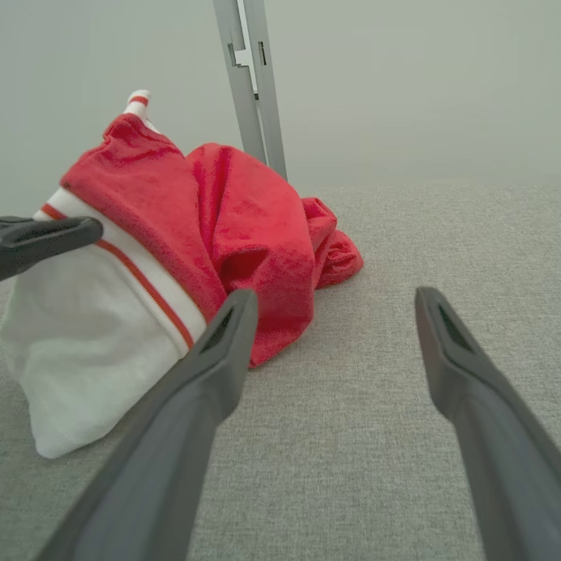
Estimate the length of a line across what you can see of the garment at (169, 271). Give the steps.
Physical size ≈ 18.9 cm
Endpoints: (33, 432), (261, 163)
Apparent size = √((261 − 33)² + (432 − 163)²) = 353 px
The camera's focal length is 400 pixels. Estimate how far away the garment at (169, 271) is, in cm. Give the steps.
Distance from the camera = focal length × physical size / apparent size = 400 × 18.9 / 353 = 21.4 cm
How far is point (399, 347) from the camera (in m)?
0.242
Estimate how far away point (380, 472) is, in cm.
18.7
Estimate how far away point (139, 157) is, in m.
0.196
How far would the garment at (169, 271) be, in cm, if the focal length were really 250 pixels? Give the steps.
Distance from the camera = focal length × physical size / apparent size = 250 × 18.9 / 353 = 13.4 cm
